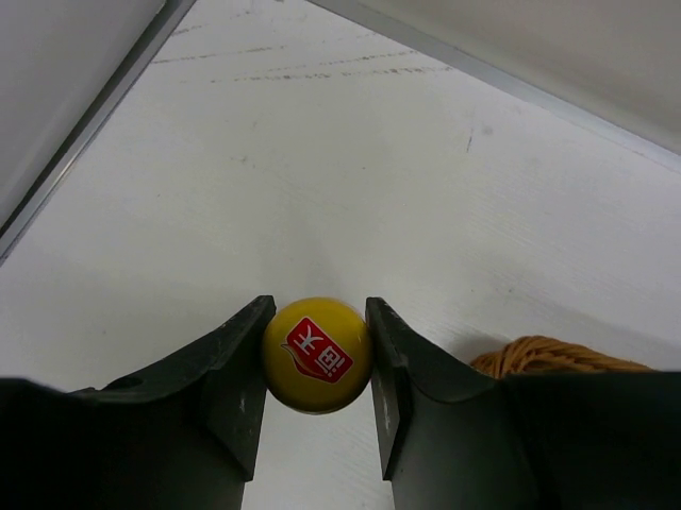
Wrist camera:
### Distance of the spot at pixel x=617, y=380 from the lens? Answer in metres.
0.033m

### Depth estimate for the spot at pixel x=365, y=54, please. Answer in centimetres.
38.7cm

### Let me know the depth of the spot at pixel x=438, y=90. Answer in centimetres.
38.1cm

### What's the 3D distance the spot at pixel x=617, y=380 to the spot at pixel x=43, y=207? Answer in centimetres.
41.0cm

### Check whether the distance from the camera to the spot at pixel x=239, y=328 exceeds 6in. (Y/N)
N

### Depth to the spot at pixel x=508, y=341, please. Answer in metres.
0.331m

